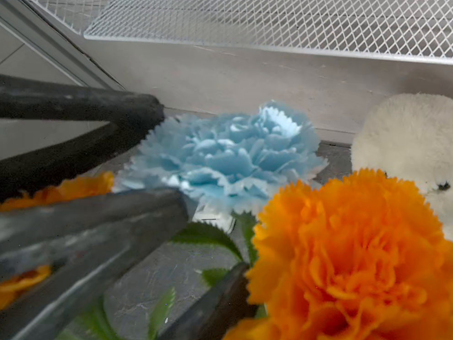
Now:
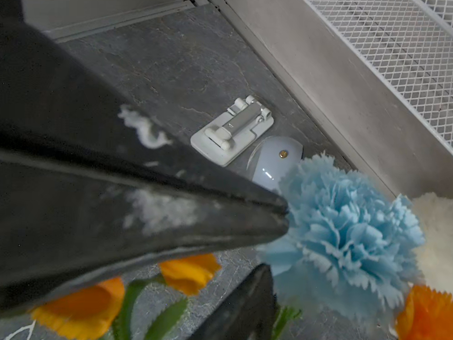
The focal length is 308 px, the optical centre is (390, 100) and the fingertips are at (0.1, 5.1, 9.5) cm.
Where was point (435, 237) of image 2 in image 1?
[388, 135]
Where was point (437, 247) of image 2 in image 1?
[394, 143]
